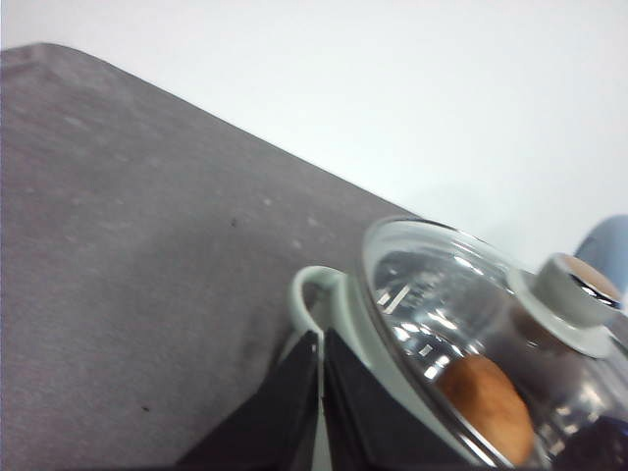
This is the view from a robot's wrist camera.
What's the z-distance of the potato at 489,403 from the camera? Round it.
Around 0.28 metres.
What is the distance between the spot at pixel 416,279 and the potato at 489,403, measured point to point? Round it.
Around 0.11 metres.
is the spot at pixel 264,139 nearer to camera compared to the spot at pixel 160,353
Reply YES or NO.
NO.
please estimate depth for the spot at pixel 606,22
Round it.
Around 0.68 metres.
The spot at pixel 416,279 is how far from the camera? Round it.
Around 0.37 metres.
